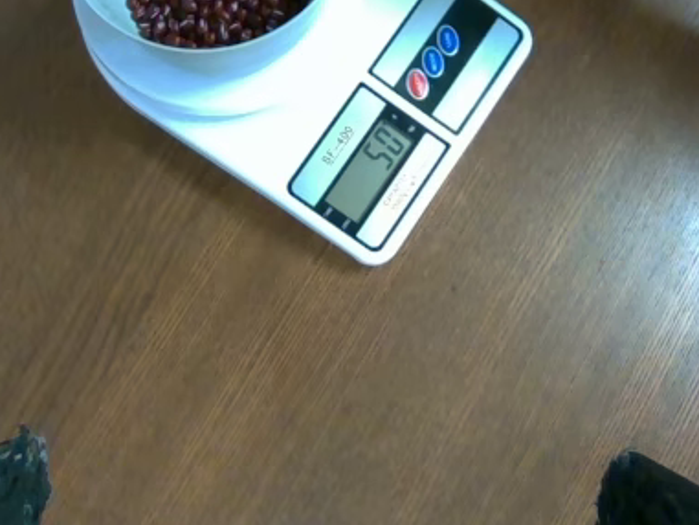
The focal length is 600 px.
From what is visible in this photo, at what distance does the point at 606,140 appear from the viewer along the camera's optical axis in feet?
1.055

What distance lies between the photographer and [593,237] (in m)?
0.313

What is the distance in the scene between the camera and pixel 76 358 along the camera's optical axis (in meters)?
0.296

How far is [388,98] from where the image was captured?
0.988 feet

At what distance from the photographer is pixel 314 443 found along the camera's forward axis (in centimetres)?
29.2

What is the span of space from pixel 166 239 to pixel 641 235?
24.7cm

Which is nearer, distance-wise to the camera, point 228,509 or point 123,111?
point 228,509

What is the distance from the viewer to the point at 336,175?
29.4cm

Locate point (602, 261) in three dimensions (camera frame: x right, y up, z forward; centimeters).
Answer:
(13.1, 0.0, 31.1)

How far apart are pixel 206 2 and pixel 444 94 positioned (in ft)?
0.405

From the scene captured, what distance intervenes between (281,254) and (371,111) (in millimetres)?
85

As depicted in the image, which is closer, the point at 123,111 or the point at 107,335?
the point at 107,335

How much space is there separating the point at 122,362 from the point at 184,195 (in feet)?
0.299

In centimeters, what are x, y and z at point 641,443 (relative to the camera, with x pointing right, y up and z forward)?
(14.4, -9.0, 29.7)

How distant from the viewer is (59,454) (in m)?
0.288

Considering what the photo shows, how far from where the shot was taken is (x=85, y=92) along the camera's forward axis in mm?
319

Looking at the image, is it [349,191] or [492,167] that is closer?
[349,191]

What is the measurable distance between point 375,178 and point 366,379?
0.100 m

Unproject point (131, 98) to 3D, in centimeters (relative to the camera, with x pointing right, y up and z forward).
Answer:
(-10.9, 8.2, 29.5)

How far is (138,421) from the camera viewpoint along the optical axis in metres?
0.291

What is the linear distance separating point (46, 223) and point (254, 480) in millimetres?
170
